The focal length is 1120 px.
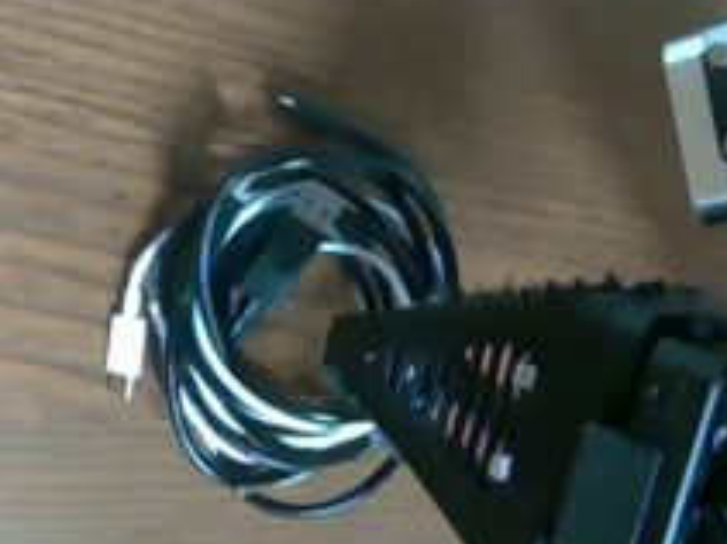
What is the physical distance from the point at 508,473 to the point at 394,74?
0.577ft

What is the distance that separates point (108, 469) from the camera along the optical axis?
32.8cm

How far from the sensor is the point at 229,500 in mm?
356

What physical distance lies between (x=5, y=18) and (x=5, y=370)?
3.86 inches

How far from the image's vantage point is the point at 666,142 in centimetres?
47.4

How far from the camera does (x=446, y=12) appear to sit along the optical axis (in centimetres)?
39.7

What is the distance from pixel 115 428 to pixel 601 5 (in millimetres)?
250

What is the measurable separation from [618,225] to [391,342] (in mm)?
208

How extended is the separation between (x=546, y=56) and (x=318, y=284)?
13.1cm

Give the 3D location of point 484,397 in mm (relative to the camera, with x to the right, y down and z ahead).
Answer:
(26, 28, 257)

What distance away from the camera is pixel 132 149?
325 millimetres

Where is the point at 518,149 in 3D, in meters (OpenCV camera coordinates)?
(0.055, -0.045, 0.423)

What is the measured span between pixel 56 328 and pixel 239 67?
99 millimetres

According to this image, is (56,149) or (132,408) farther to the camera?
(132,408)

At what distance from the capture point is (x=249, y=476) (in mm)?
331

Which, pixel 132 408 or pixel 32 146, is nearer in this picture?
pixel 32 146

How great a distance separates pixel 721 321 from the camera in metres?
0.250

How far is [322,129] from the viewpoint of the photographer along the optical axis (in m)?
0.365

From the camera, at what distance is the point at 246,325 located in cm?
32.8

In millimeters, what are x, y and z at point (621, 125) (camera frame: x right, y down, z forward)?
(98, -57, 456)
